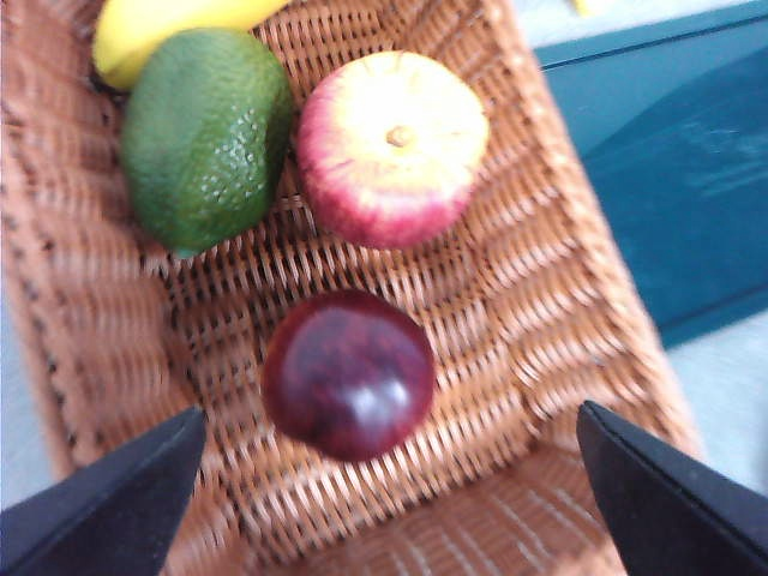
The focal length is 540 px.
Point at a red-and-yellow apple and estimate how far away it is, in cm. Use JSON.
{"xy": [390, 144], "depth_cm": 18.4}
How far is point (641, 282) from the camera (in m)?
0.271
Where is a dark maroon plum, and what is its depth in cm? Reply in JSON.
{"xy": [349, 373], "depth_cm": 17.0}
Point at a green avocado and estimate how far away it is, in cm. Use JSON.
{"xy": [205, 135], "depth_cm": 18.6}
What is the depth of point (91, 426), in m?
0.165
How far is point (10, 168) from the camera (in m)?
0.172
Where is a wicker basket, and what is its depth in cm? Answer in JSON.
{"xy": [540, 301], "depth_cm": 22.3}
